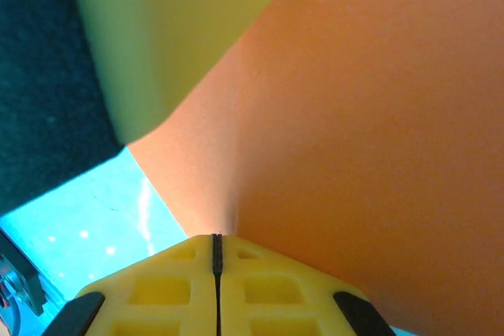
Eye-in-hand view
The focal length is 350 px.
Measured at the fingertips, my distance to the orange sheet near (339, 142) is 4.8 cm.
